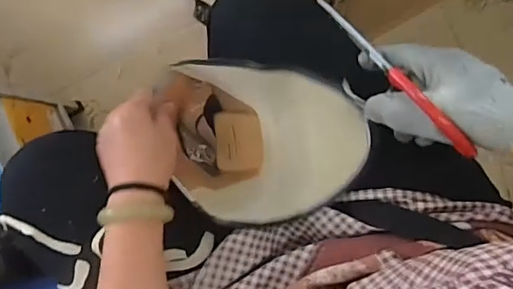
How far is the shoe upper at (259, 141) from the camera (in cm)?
50.8
